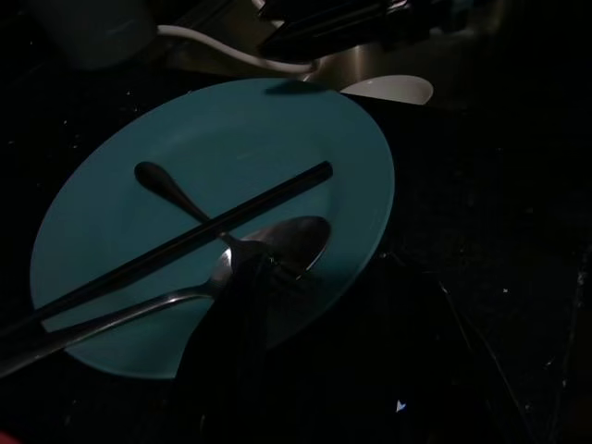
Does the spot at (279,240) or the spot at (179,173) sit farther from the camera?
The spot at (179,173).
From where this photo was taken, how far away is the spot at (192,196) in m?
0.238m.
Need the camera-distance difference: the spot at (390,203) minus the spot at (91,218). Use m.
-0.060m.
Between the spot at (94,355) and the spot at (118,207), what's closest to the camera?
The spot at (94,355).
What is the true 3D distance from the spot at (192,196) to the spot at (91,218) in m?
0.066m.
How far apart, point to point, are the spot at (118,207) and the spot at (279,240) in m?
0.122m.
